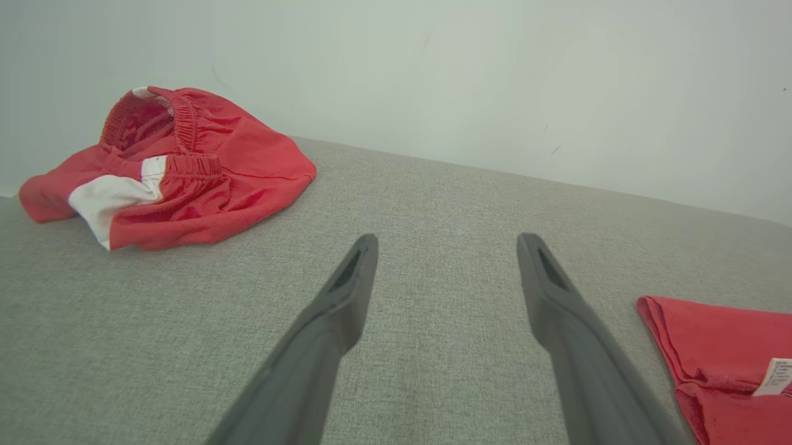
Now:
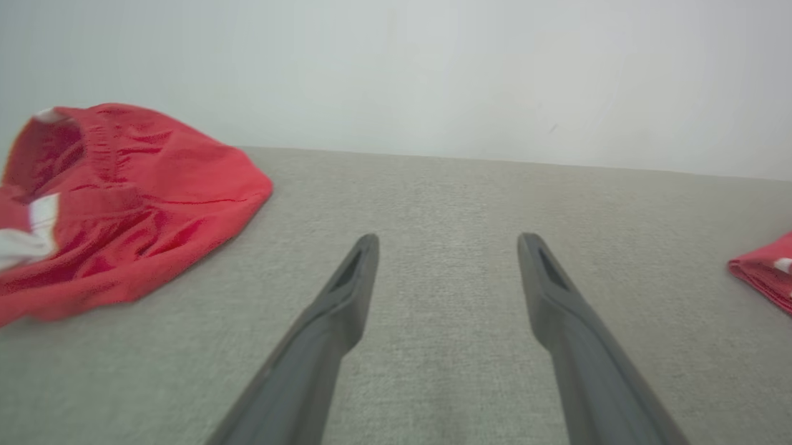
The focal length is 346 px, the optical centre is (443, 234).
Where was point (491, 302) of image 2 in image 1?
[484, 277]
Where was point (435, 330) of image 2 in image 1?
[439, 290]
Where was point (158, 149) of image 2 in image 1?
[230, 130]
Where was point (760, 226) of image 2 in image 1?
[719, 251]
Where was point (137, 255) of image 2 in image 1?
[218, 209]
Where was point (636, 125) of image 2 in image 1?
[631, 155]
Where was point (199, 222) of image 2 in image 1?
[264, 191]
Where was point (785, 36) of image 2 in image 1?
[773, 89]
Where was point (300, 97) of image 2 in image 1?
[336, 98]
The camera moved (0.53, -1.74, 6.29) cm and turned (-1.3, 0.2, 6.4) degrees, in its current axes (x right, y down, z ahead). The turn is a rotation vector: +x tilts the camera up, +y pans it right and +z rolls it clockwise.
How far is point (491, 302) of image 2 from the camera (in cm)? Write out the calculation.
In image 1: (484, 277)
Lens distortion: small
Without the rotation = (484, 277) rotated by (1.3, -0.2, -6.4) degrees = (487, 264)
Disparity in y = 264 - 302 = -38 px
Pixels from centre = 264 - 234 = 30 px
Depth = (focal length * move down - pixels from centre * move ahead) / disparity = (346 * (-1.74) - 30 * 6.29) / (-38) = (-602.04 - 188.7) / (-38) = -790.74 / (-38) = 20.8 cm
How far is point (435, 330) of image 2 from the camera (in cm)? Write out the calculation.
In image 1: (439, 290)
Lens distortion: small
Without the rotation = (439, 290) rotated by (1.3, -0.2, -6.4) degrees = (444, 282)
Disparity in y = 282 - 330 = -48 px
Pixels from centre = 282 - 234 = 48 px
Depth = (focal length * move down - pixels from centre * move ahead) / disparity = (346 * (-1.74) - 48 * 6.29) / (-48) = (-602.04 - 301.92) / (-48) = -903.96 / (-48) = 18.8 cm
